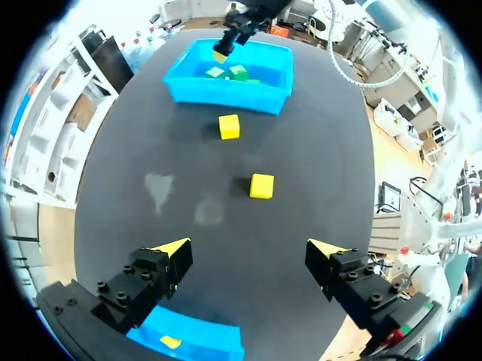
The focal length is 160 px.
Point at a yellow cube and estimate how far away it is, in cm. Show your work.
Pixel: (261, 182)
Edges: (260, 197), (263, 174)
Size in pixels = √((263 − 260)² + (197 − 174)²) = 23 px
True size ≈ 3.4 cm
Depth = focal length × true size ÷ size in pixels = 160 × 3.4 ÷ 23 = 23.7 cm
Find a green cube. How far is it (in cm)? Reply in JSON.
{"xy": [238, 73], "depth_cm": 26.3}
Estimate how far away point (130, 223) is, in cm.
22.3
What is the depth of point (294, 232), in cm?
24.4
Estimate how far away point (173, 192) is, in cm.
24.3
